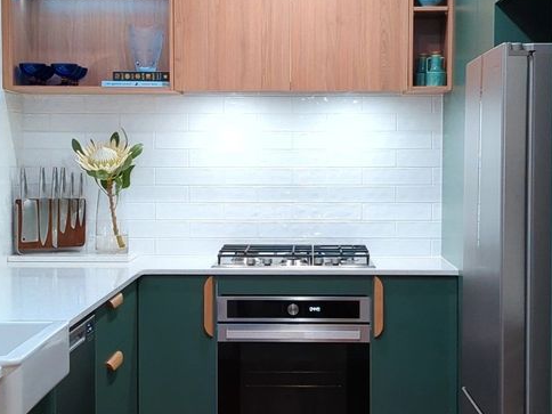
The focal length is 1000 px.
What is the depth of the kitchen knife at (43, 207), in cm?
439.1
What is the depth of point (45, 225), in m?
4.398
